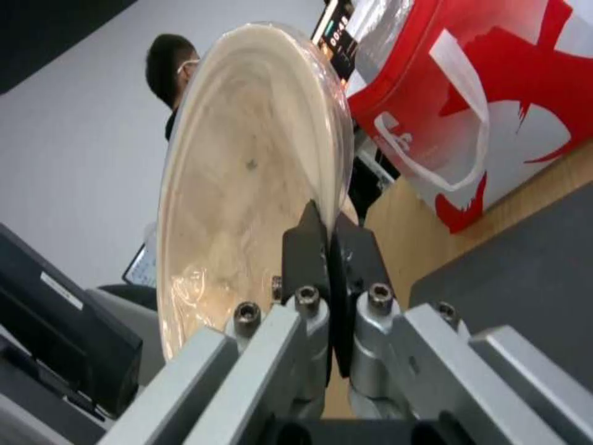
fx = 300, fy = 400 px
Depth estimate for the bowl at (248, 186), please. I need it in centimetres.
18.8 cm

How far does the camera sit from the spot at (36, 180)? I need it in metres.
2.504 m

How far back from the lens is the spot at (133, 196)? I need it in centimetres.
274.7 cm

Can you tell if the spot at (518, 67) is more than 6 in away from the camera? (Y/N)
Y

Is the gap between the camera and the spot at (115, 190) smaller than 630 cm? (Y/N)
Y

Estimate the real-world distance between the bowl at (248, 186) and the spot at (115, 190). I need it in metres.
2.991 m

